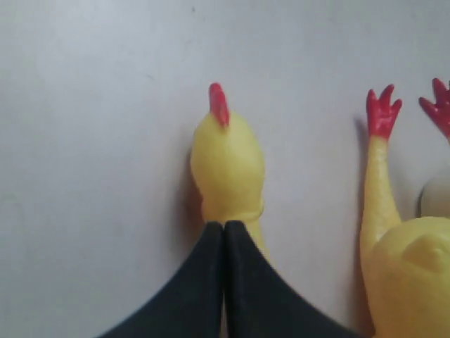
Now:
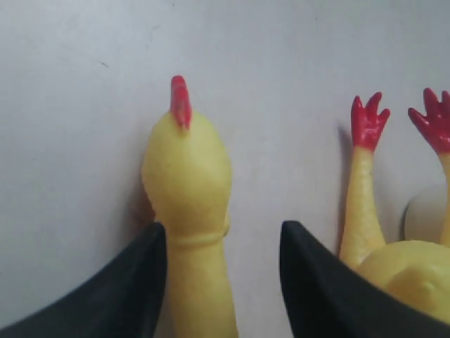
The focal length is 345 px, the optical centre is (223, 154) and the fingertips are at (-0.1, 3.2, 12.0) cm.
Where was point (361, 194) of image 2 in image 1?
[377, 178]
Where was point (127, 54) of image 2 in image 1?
[168, 67]
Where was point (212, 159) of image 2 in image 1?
[248, 150]
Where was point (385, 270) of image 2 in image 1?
[400, 242]
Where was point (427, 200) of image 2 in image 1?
[440, 183]
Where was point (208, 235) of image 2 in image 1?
[247, 214]
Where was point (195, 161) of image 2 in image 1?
[235, 152]
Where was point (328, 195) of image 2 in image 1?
[348, 182]
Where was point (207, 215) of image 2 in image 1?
[246, 196]
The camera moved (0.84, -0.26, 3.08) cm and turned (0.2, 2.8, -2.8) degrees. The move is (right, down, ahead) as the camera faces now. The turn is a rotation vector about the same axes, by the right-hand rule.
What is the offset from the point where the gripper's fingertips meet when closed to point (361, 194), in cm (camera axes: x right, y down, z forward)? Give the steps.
In image 1: (377, 178)
Lens distortion: small
Corrected for the turn = (377, 178) rotated by (-0.2, -2.8, 2.8) degrees = (356, 186)
Shift in y = 186 - 194 = -8 px, too small to triangulate
Depth ~ 23.0 cm
Right of the camera = (x - centre x) * depth / focal length = (361 - 223) * 23.0 / 345 = 9.2 cm
Down from the camera = (y - centre y) * depth / focal length = (194 - 154) * 23.0 / 345 = 2.7 cm
From the fingertips = (right, down, depth) - fingertips = (9.2, 2.7, 23.0) - (-0.1, 3.2, 12.0) = (9.3, -0.5, 11.0) cm
Between the fingers? no
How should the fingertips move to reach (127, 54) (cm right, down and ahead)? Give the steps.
In image 1: (168, 67)
Lens distortion: small
Corrected for the turn = (168, 67) rotated by (-0.2, -2.8, 2.8) degrees = (155, 65)
Shift in x = 155 - 127 = 28 px
Pixels from centre = 155 - 223 = -68 px
Depth = (focal length * move right - pixels from centre * move ahead) / shift = (345 * 0.84 - (-68) * 3.08) / 28 = (289.8 - (-209.44)) / 28 = 499.24 / 28 = 17.8 cm
Right of the camera = (x - centre x) * depth / focal length = (127 - 223) * 17.8 / 345 = -5.0 cm
Down from the camera = (y - centre y) * depth / focal length = (54 - 154) * 17.8 / 345 = -5.2 cm
From the fingertips = (right, down, depth) - fingertips = (-5.0, -5.2, 17.8) - (-0.1, 3.2, 12.0) = (-4.9, -8.4, 5.8) cm
Between the fingers? no
